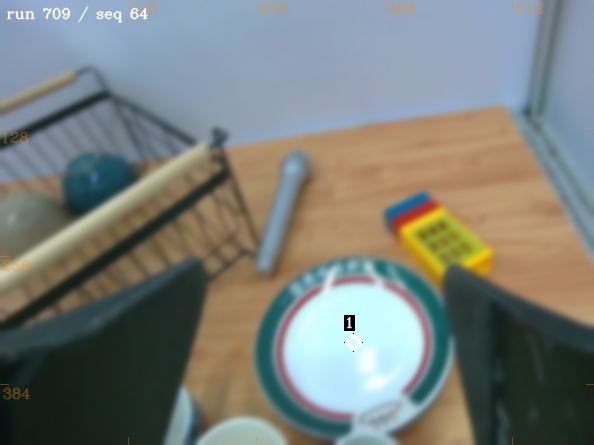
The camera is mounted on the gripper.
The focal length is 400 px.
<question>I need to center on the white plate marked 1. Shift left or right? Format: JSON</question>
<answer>{"answer": "right"}</answer>
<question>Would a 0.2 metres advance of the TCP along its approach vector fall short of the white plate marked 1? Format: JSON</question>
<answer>{"answer": false}</answer>
